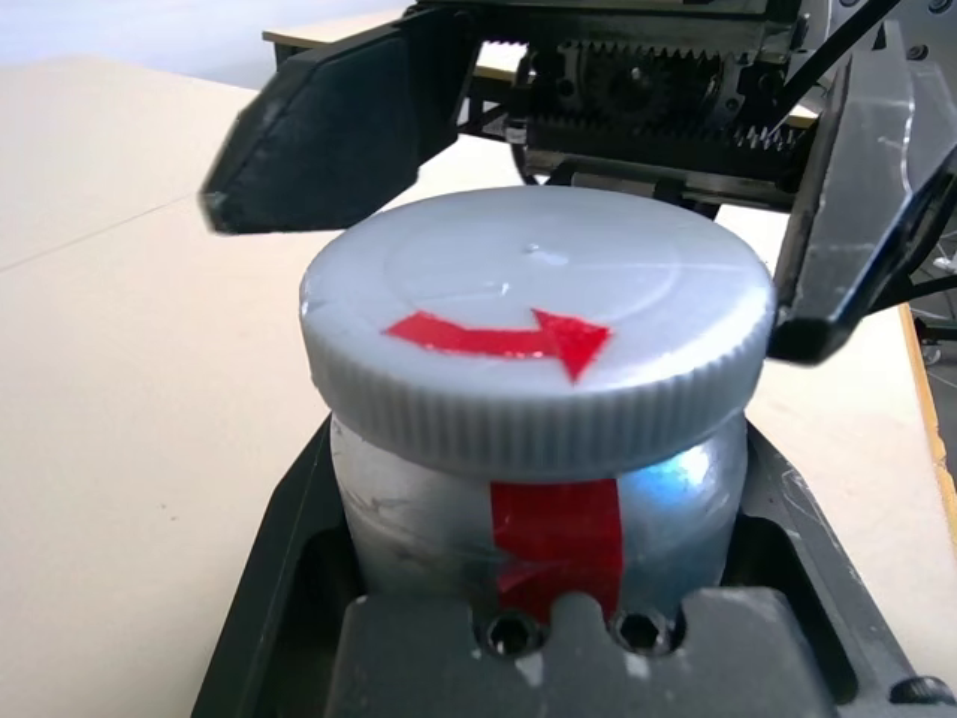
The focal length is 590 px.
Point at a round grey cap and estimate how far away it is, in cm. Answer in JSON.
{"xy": [539, 337], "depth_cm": 7.0}
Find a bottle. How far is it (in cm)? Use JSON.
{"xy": [539, 492], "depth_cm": 7.2}
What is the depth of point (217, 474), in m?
0.269
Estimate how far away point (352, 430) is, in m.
0.077
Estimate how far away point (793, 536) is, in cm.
8.3
